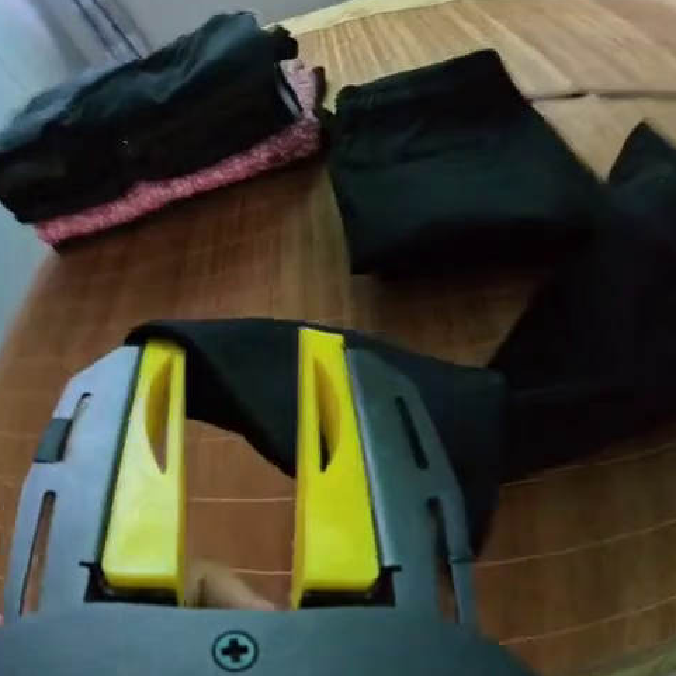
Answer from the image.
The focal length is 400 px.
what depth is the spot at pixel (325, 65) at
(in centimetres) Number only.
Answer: 128.3
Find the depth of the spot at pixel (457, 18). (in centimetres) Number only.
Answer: 130.7
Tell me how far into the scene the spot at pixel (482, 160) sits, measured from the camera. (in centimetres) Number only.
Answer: 68.9
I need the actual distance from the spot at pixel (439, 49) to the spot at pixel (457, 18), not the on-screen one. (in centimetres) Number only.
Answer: 35.9
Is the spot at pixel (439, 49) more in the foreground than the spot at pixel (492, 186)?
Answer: no
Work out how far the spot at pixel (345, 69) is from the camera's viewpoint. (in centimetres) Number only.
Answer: 122.8
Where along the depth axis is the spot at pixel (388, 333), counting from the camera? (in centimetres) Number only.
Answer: 68.1
